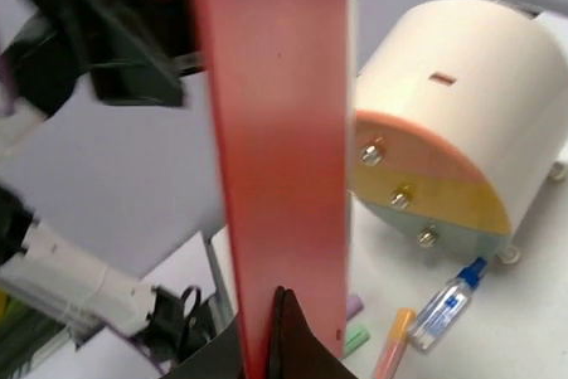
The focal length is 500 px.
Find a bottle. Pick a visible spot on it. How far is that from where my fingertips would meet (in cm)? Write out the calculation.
Where the fingertips would meet: pixel (275, 299), depth ≈ 14.9 cm
Bottle: pixel (451, 300), depth ≈ 57.4 cm
Ahead = object depth - fingertip depth = 57.4 - 14.9 = 42.5 cm
Right of the fingertips ≈ 18.7 cm
Down from the fingertips ≈ 4.9 cm
Straight-line distance = sqrt(ahead^2 + right^2 + down^2) = sqrt(42.5^2 + 18.7^2 + 4.9^2) = 46.7 cm
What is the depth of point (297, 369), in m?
0.086
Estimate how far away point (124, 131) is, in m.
0.858
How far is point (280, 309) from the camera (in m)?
0.123
